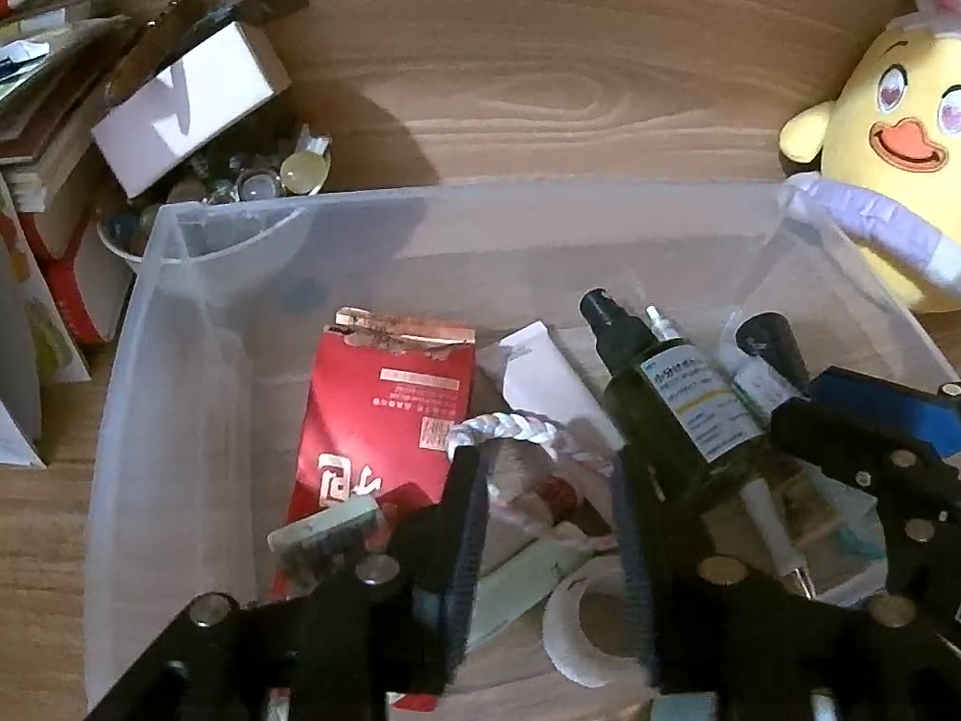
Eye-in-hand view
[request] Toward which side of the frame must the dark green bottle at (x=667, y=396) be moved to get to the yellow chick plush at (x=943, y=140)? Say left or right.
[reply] Right
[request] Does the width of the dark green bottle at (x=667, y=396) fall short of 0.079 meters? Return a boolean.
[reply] True
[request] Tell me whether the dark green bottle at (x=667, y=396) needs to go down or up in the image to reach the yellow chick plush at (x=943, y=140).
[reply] Up
